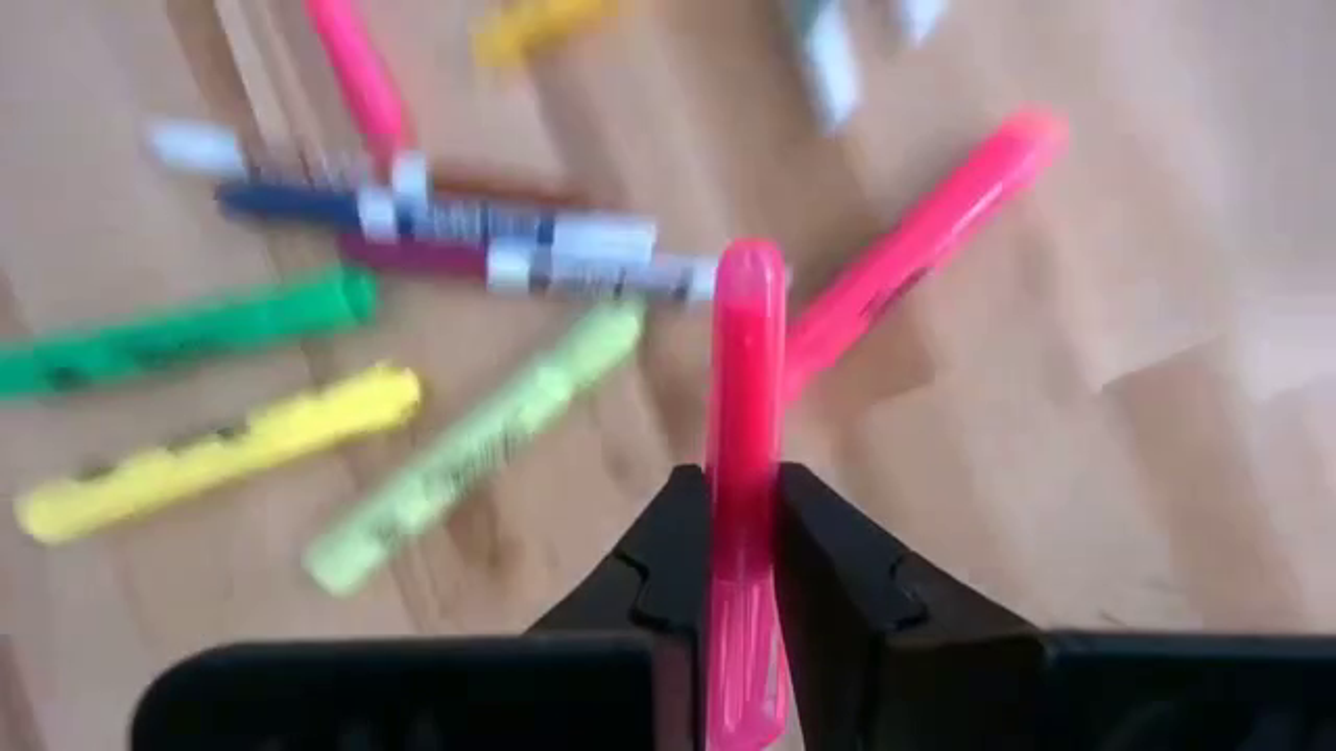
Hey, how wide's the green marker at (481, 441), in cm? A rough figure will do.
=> ~2cm
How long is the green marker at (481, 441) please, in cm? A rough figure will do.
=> ~13cm
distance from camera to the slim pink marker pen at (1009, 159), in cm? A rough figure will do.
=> ~19cm
